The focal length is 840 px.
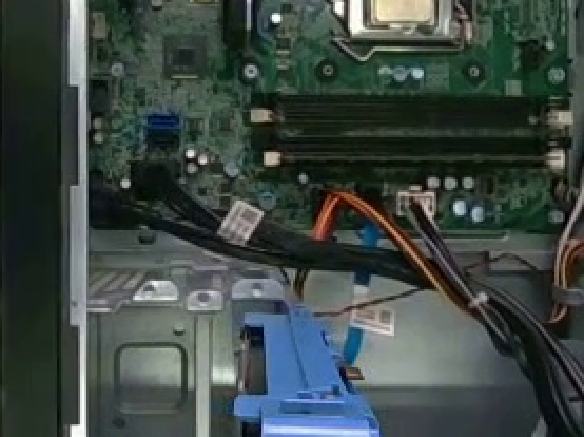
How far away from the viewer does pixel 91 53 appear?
41.1 cm

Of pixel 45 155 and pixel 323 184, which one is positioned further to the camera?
pixel 323 184

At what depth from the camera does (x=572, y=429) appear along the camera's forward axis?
0.332 metres

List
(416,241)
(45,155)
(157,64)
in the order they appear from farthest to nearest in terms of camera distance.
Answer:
(157,64) > (416,241) > (45,155)

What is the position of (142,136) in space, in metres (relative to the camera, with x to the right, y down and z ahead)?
(-0.075, -0.041, 0.414)

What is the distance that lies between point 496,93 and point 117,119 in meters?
0.193

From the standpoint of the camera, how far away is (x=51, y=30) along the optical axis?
0.256 meters

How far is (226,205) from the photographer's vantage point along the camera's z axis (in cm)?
41.7

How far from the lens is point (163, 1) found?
1.355 feet

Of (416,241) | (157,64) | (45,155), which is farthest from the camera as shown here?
(157,64)

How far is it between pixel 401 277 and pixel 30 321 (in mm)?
178

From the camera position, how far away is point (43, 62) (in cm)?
25.6

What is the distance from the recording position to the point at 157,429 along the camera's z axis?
433mm

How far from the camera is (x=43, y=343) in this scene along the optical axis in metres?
0.258

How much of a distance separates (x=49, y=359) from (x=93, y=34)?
20.3 cm

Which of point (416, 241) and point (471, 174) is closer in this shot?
point (416, 241)

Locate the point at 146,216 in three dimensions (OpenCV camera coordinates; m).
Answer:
(-0.064, -0.001, 0.366)

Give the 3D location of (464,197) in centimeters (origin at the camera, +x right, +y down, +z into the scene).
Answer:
(8.7, -1.1, 43.0)

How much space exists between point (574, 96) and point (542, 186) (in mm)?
53

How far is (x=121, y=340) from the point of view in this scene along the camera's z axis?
0.430m

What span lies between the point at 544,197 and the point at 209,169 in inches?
6.81

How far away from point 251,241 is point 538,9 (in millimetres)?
202
